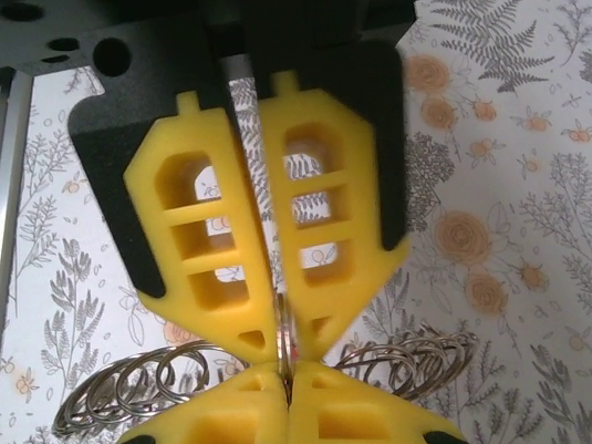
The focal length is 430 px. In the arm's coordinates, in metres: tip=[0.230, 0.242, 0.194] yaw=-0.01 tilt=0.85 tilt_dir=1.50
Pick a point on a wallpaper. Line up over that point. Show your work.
Wallpaper: at (518, 50)
Spot straight below the gripper: (262, 398)
Gap right in the picture ≈ 0.225 m
Gap up in the picture ≈ 0.281 m
Picture right, in the arm's axes = (cos(yaw), sin(yaw)) = (cos(-0.01), sin(-0.01)) = (1.000, -0.010)
Picture up, in the arm's axes = (-sin(yaw), cos(yaw)) = (0.010, 1.000)
Move = gap right · picture right + gap up · picture up = 0.225 · (1.000, -0.010) + 0.281 · (0.010, 1.000) = (0.228, 0.279) m
Goal = tip + move = (0.230, 0.242) + (0.228, 0.279) = (0.458, 0.521) m
Length of the move = √(0.228² + 0.279²) = 0.360 m
Lined up before moving (within 0.02 m)? 0.360 ≥ 0.02, so no
